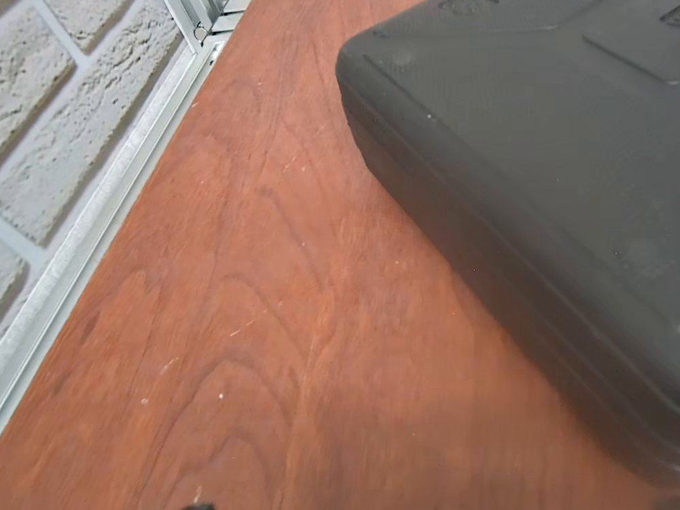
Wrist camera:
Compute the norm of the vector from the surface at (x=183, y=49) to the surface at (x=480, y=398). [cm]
39.1cm
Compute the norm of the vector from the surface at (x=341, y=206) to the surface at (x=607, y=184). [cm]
14.4cm
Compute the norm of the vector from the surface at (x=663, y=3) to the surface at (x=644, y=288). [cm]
11.9cm
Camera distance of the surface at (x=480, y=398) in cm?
15.9cm
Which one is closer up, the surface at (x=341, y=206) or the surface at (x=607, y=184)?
the surface at (x=607, y=184)
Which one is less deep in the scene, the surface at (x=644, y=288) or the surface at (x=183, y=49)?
the surface at (x=644, y=288)
